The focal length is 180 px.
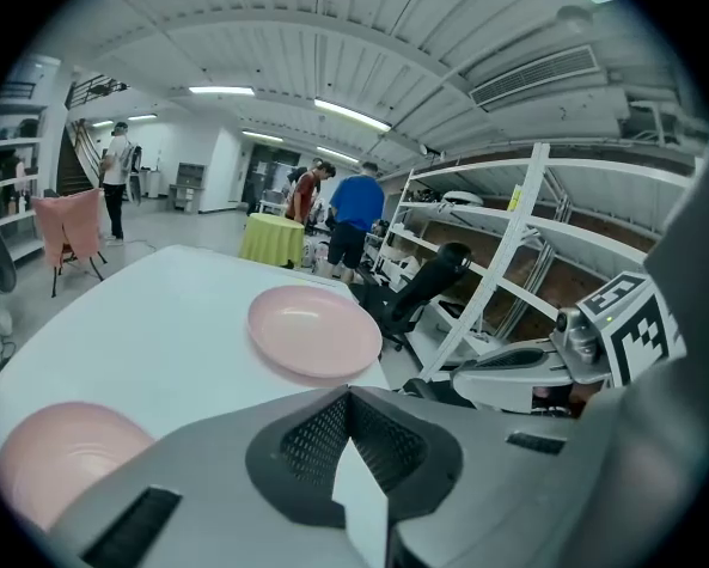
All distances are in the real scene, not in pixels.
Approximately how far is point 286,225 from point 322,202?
3.953 meters

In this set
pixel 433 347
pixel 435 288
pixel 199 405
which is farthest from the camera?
pixel 433 347

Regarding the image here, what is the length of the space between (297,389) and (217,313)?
0.674 feet

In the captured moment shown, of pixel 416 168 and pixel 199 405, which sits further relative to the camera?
pixel 416 168

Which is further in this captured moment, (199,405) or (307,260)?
(307,260)

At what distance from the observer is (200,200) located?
12.288 ft

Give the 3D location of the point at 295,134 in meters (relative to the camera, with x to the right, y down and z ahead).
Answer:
(-1.615, -4.236, 4.148)

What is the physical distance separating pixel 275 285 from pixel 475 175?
203.9cm

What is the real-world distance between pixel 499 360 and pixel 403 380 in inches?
56.41

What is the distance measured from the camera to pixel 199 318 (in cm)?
25.0

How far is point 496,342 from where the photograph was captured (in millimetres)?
1117

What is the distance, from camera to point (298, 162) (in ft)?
17.774

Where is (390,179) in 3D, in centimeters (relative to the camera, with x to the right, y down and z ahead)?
(111.5, -323.4, 515.2)

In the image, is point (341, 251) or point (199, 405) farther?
point (341, 251)

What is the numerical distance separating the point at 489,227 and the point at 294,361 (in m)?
2.066

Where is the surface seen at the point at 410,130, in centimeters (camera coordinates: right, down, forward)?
(105.7, -287.8, 275.4)

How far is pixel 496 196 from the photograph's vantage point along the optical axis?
1.653m

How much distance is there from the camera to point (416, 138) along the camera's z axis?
115.39 inches

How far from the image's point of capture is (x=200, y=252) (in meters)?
0.456

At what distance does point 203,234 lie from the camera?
268.6 cm

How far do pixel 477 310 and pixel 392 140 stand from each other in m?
3.619

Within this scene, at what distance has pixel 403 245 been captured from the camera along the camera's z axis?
3.482 metres

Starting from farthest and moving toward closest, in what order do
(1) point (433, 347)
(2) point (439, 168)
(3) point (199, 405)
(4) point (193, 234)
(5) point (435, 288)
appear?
(2) point (439, 168), (4) point (193, 234), (1) point (433, 347), (5) point (435, 288), (3) point (199, 405)
